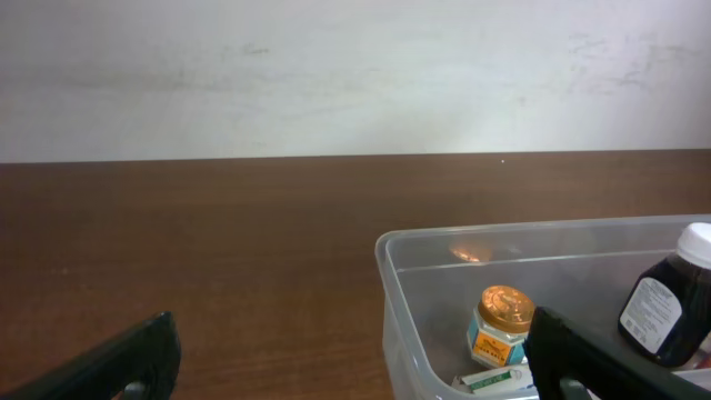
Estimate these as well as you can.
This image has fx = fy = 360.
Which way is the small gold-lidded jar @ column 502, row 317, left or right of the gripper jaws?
right

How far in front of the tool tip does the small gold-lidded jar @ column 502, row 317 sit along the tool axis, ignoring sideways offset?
approximately 4.7 inches

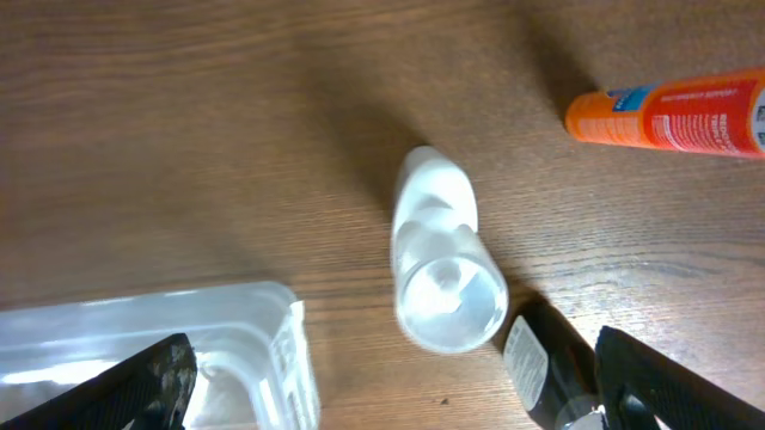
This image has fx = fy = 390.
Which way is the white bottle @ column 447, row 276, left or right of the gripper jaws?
right

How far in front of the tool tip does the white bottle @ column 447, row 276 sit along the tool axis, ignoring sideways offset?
approximately 0.8 inches

